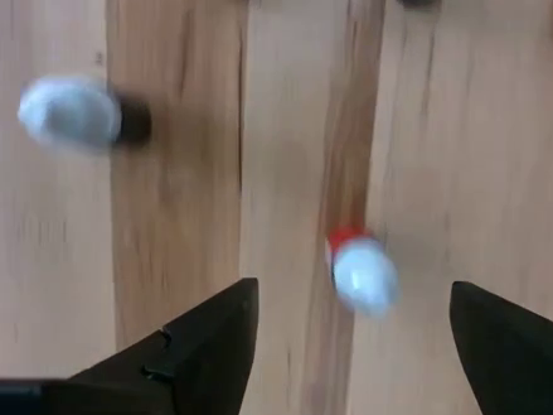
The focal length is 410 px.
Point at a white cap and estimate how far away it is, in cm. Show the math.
Pixel: (365, 276)
Edges: (333, 276), (396, 276)
Apparent size = 396 - 333 = 63 px
Actual size ~ 1.8 cm
Distance from the camera = focal length * actual size / apparent size = 410 * 1.8 / 63 = 11.7 cm
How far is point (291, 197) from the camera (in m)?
0.142
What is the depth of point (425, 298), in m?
0.156
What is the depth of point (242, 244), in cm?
14.4
